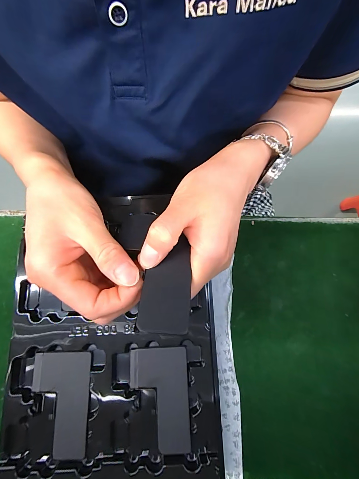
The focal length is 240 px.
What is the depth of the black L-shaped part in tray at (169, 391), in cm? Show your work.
Edges: (158, 347), (163, 455)
Real span ≈ 10.8 cm
Span in pixels = √((163 − 158)² + (455 − 347)²) = 108 px
Distance = focal length × real span ÷ span in pixels = 240 × 10.8 ÷ 108 = 24.0 cm
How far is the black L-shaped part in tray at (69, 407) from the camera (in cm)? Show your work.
Edges: (62, 352), (55, 459)
Real span ≈ 10.9 cm
Span in pixels = √((62 − 55)² + (459 − 352)²) = 107 px
Distance = focal length × real span ÷ span in pixels = 240 × 10.9 ÷ 107 = 24.4 cm
